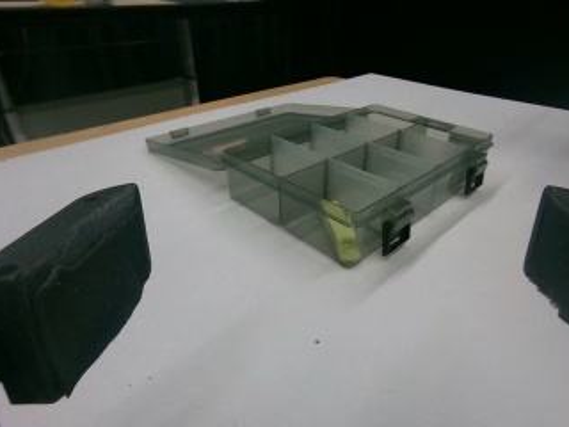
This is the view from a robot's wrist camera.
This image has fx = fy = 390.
far object the box at (360, 182) vs the surface at (479, 112): The surface at (479, 112).
the surface at (144, 205) camera distance: 0.311 m.
depth at the surface at (390, 217): 0.232 m.
farthest of the surface at (502, 159) and the surface at (448, 376): The surface at (502, 159).
the surface at (271, 50) depth value: 2.880 m.
depth to the surface at (130, 96): 1.823 m.
the surface at (144, 205) / the box at (360, 182) distance: 0.169 m.
